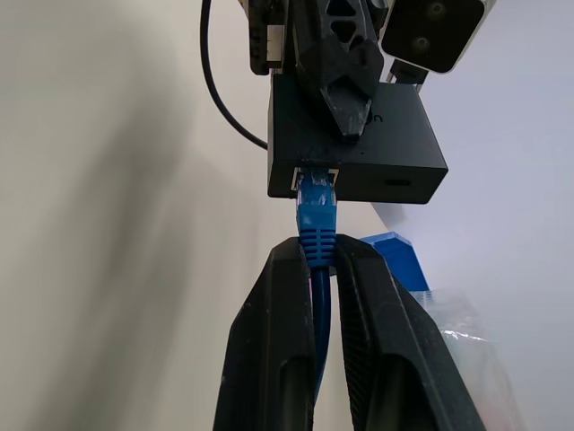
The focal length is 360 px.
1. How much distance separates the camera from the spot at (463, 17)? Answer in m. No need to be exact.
0.16 meters
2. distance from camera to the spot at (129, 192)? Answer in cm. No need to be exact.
22 centimeters
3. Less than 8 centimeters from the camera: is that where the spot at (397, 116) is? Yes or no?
no
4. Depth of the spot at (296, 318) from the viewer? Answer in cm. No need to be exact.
6 centimeters
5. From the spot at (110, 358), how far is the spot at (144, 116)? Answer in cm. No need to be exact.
17 centimeters
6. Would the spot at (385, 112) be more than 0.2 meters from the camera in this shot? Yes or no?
no
